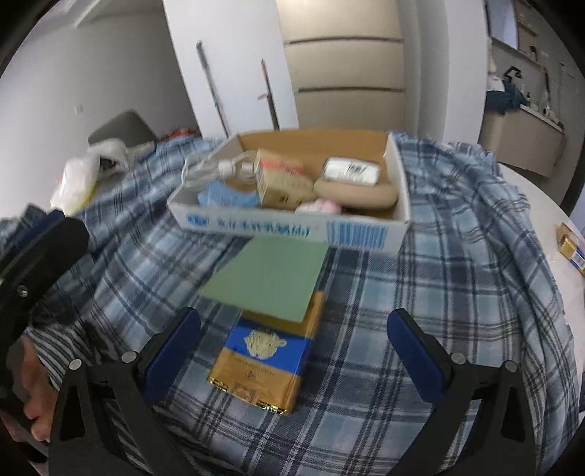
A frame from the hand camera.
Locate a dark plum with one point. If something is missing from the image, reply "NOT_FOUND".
NOT_FOUND
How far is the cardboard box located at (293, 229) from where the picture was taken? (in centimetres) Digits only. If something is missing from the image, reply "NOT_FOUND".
19.2
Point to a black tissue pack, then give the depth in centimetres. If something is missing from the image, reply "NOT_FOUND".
NOT_FOUND
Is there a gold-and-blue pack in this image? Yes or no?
yes
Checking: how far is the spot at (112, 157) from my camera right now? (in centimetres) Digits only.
33.2
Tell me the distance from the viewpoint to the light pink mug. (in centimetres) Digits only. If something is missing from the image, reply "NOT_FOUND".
NOT_FOUND
